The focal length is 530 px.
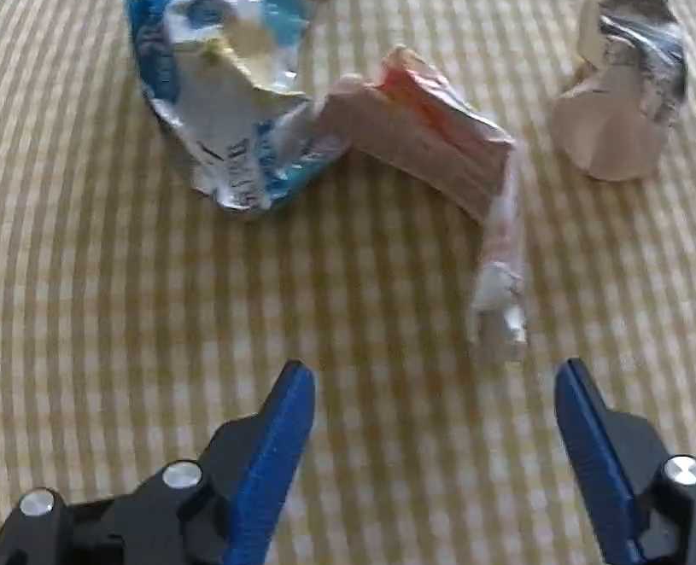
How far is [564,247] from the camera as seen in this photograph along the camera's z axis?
0.557 ft

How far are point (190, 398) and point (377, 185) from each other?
3.63 inches

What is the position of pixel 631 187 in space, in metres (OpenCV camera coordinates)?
(0.108, -0.036, 0.178)

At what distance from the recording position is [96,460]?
0.482 ft

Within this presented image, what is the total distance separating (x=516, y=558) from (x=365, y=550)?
0.046 m

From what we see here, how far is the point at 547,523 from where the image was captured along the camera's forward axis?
14.4 cm

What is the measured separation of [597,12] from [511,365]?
13.4cm

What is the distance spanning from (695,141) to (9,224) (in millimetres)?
280

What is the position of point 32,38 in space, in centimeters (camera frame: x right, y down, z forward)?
(-15.3, -10.6, 19.3)

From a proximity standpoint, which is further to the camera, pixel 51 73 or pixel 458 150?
pixel 51 73

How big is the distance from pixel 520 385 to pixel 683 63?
0.132 metres

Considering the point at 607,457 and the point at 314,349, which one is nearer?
the point at 607,457

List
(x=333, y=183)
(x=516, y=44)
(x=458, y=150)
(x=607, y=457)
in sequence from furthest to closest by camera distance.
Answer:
(x=516, y=44)
(x=333, y=183)
(x=458, y=150)
(x=607, y=457)

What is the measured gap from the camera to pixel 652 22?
0.512 feet

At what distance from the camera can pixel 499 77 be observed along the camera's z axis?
190mm

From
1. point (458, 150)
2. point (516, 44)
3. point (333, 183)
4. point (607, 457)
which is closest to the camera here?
point (607, 457)

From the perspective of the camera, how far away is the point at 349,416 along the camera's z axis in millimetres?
154

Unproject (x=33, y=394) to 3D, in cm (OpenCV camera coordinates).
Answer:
(-10.7, 3.9, 15.1)

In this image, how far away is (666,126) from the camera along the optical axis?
158 mm

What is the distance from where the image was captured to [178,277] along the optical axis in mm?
164

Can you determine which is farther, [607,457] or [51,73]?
[51,73]

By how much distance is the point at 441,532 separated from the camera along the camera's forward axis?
144 millimetres
